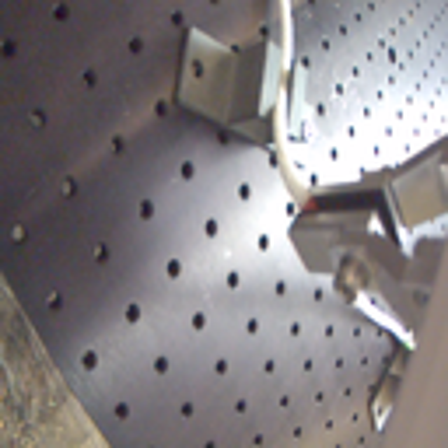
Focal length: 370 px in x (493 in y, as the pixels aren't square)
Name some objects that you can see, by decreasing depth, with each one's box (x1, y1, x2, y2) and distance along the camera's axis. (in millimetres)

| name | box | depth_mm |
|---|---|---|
| gray metal bracket | [178, 28, 304, 144] | 178 |
| metal pegboard | [0, 0, 448, 448] | 160 |

